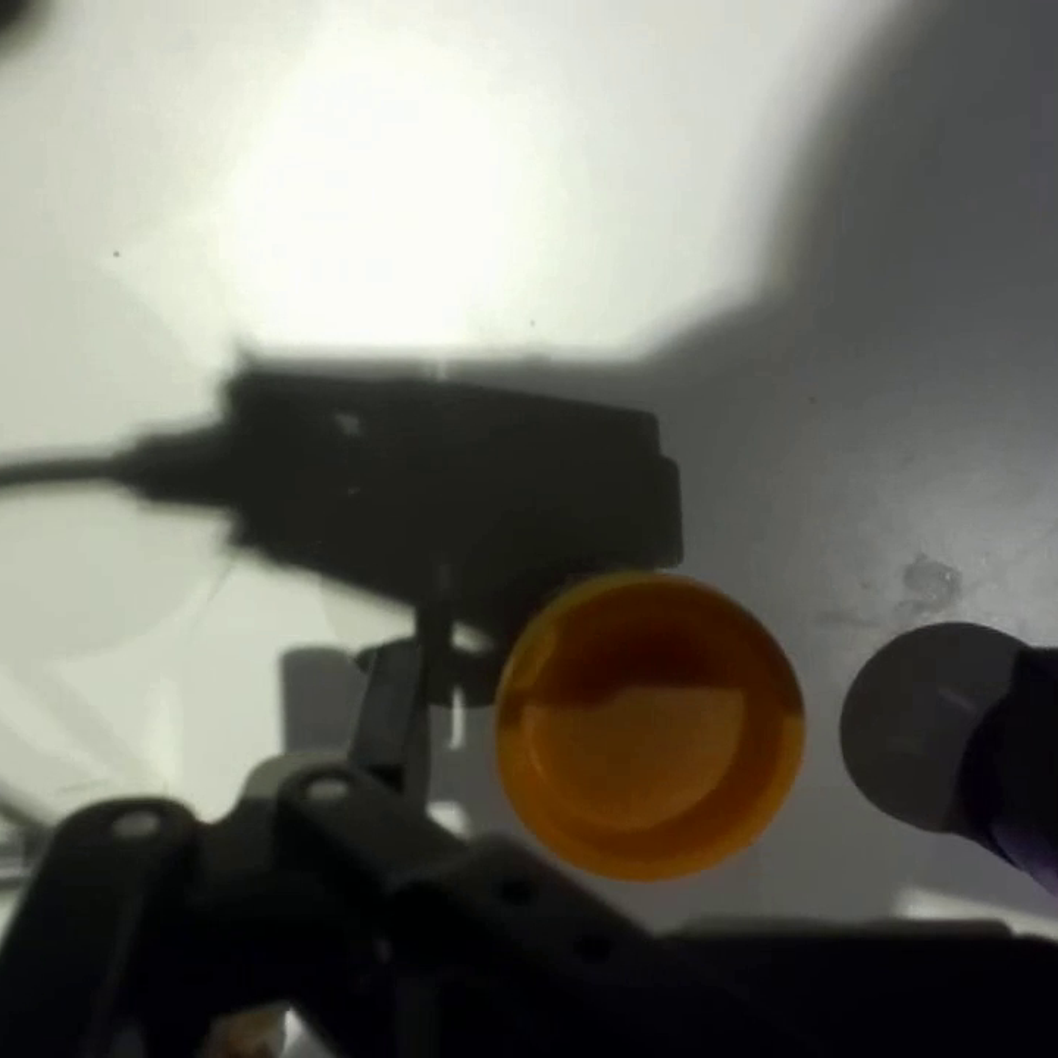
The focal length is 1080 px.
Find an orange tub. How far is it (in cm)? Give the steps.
Pixel: (650, 733)
Opposite edges: (494, 725), (804, 725)
Size in pixels = 804 − 494 = 310 px
Real size ≈ 5.2 cm
Depth = focal length × real size ÷ size in pixels = 1080 × 5.2 ÷ 310 = 18.1 cm
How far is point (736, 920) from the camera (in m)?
0.241
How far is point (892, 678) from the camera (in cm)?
23.3
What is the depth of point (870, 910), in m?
0.243
